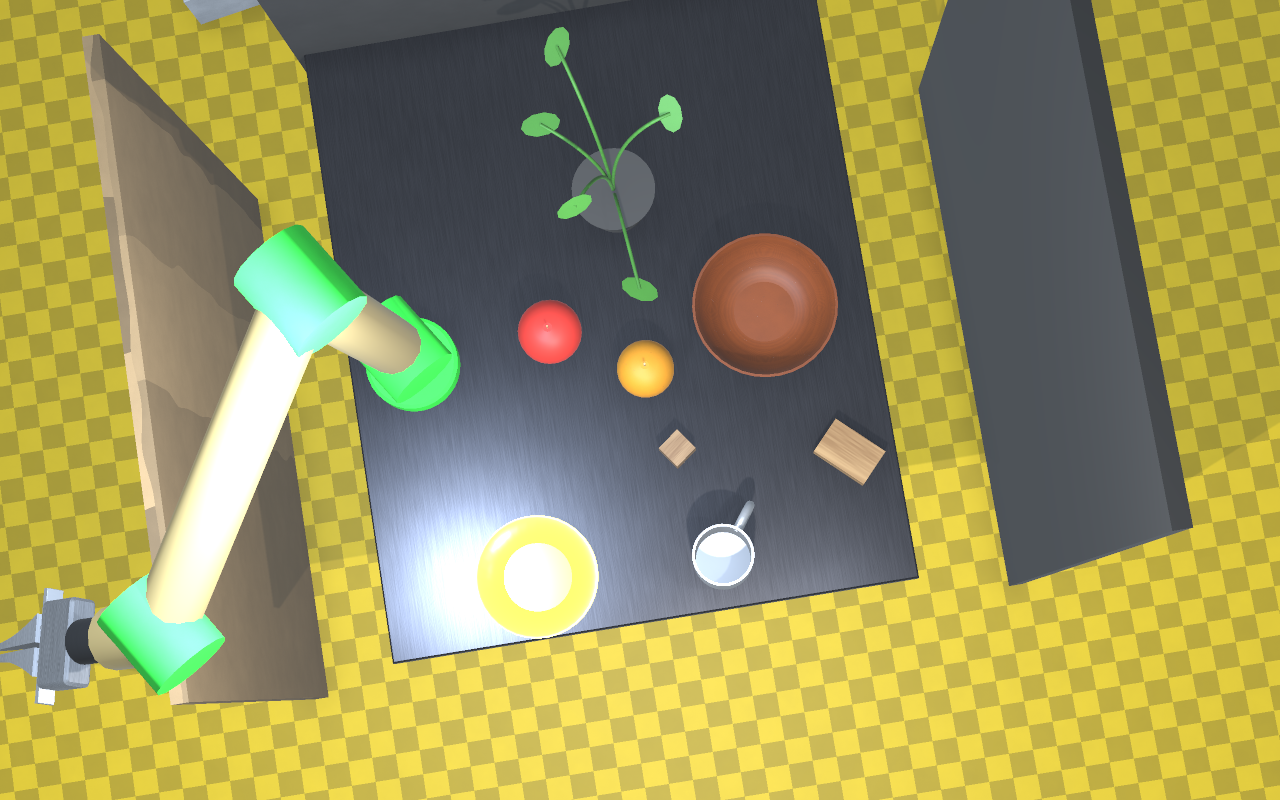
Tell me how wide the bowl at (765, 305) is. Use feet. Tell me briefly.
Answer:
I'd put it at 0.5 ft.
Before I pick it up, is the plate at (537, 576) wider than 0.2 ft? (Y/N)
Answer:
Y
How far back from the lens is the bowl at (765, 305)? Use feet. Tell me briefly.
Answer:
The camera is 8.7 ft from the bowl at (765, 305).
Straight-line distance, the mug at (724, 553) to the bowl at (765, 305)? Use feet. Tell me briefly.
Answer:
The distance is about 1.0 ft.
Could you work out the distance between the cube at (677, 449) and the plate at (537, 576)? Use feet. Tell me briefly.
Answer:
About 0.7 ft apart.
